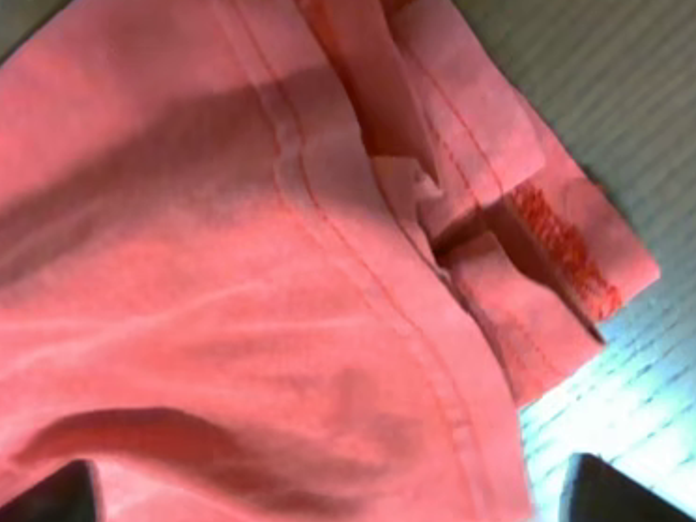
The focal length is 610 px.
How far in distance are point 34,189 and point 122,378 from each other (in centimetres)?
5.8

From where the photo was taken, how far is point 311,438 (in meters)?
0.18

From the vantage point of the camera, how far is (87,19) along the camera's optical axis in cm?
15.2

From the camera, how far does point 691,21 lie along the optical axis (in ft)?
0.47

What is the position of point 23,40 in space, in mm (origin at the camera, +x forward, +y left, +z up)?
(157, 85, 58)

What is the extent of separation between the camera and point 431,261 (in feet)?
0.50

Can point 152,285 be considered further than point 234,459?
No

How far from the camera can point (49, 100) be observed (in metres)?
0.16

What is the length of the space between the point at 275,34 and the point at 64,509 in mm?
113

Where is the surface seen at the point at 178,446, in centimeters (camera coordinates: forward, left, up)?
(18.4, 5.3, -5.8)

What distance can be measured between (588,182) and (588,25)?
0.04 m

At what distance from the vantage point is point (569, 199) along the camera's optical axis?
154 millimetres

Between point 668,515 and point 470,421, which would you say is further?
point 470,421

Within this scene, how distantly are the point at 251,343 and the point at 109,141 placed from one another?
65 millimetres

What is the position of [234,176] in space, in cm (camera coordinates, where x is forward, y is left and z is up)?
(14.8, 2.8, 2.0)

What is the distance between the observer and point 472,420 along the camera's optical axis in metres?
0.17

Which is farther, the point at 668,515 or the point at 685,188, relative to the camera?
the point at 685,188

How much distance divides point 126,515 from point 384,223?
0.458ft

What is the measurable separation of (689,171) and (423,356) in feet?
0.27

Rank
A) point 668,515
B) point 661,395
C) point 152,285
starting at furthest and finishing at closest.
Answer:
point 661,395, point 152,285, point 668,515

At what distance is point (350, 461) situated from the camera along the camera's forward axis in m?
0.18

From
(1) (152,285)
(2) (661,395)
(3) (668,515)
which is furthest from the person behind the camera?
(2) (661,395)

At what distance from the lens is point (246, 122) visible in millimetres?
150
